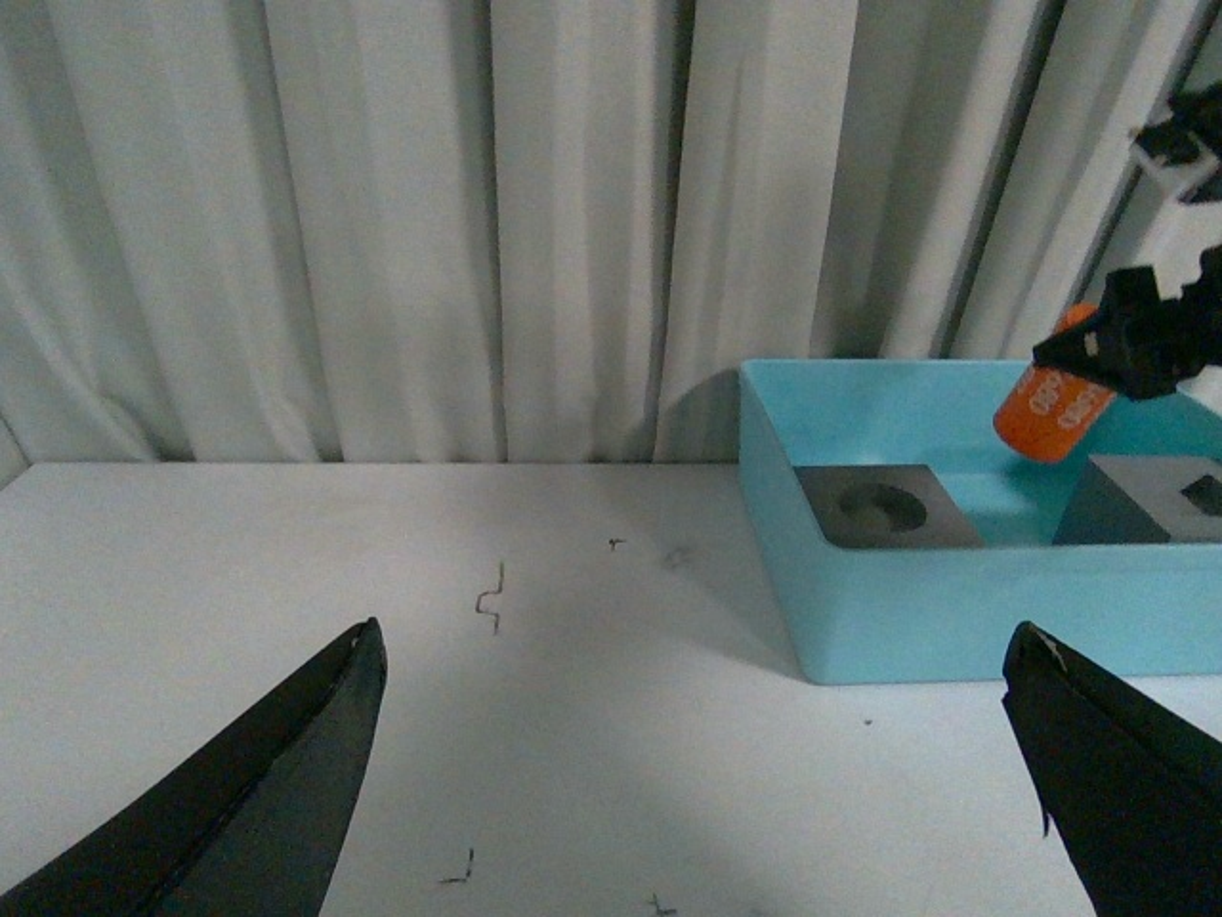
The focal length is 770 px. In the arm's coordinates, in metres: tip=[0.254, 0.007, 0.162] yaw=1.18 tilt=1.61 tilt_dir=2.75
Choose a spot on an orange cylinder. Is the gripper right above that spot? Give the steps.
Orange cylinder: at (1051, 409)
Where the gripper would land: below the picture
Offset right in the picture ≈ 0.251 m
Offset up in the picture ≈ 0.322 m
Picture right, in the arm's axes = (cos(yaw), sin(yaw)) = (cos(1.18), sin(1.18)) = (0.381, 0.925)
Picture up, in the arm's axes = (-sin(yaw), cos(yaw)) = (-0.925, 0.381)
Move = offset right × picture right + offset up × picture up = 0.251 × (0.381, 0.925) + 0.322 × (-0.925, 0.381) = (-0.202, 0.355) m
New position = tip + move = (0.254, 0.007) + (-0.202, 0.355) = (0.052, 0.362) m
Distance to move = √((-0.202)² + 0.355²) = 0.408 m
Lined up (within 0.02 m)? 0.408 ≥ 0.02, so no
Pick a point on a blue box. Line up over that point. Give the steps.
Blue box: at (875, 616)
Where the gripper would land: below the picture
Offset right in the picture ≈ 0.138 m
Offset up in the picture ≈ 0.237 m
Picture right, in the arm's axes = (cos(yaw), sin(yaw)) = (cos(1.18), sin(1.18)) = (0.381, 0.925)
Picture up, in the arm's axes = (-sin(yaw), cos(yaw)) = (-0.925, 0.381)
Move = offset right × picture right + offset up × picture up = 0.138 × (0.381, 0.925) + 0.237 × (-0.925, 0.381) = (-0.167, 0.218) m
New position = tip + move = (0.254, 0.007) + (-0.167, 0.218) = (0.087, 0.225) m
Distance to move = √((-0.167)² + 0.218²) = 0.275 m
Lined up before moving (within 0.02 m)? 0.275 ≥ 0.02, so no
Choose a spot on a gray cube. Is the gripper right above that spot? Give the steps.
Gray cube: at (867, 505)
Where the gripper would land: below the picture
Offset right in the picture ≈ 0.153 m
Offset up in the picture ≈ 0.313 m
Picture right, in the arm's axes = (cos(yaw), sin(yaw)) = (cos(1.18), sin(1.18)) = (0.381, 0.925)
Picture up, in the arm's axes = (-sin(yaw), cos(yaw)) = (-0.925, 0.381)
Move = offset right × picture right + offset up × picture up = 0.153 × (0.381, 0.925) + 0.313 × (-0.925, 0.381) = (-0.231, 0.261) m
New position = tip + move = (0.254, 0.007) + (-0.231, 0.261) = (0.023, 0.268) m
Distance to move = √((-0.231)² + 0.261²) = 0.349 m
Lined up (within 0.02 m)? 0.349 ≥ 0.02, so no
